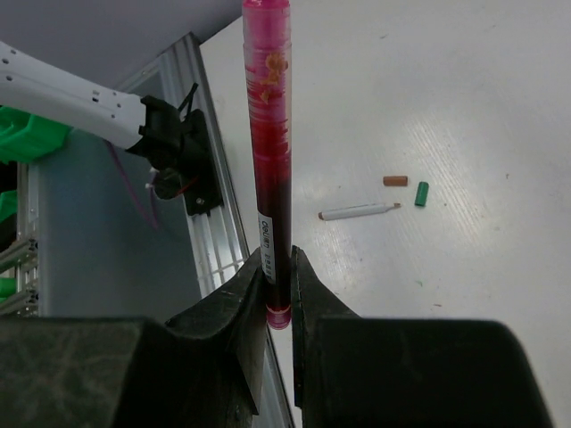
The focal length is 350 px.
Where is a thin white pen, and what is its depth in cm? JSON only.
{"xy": [373, 209], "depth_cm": 47.0}
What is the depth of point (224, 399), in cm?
6.6
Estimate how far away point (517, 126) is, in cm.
42.2
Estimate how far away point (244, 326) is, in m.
0.080
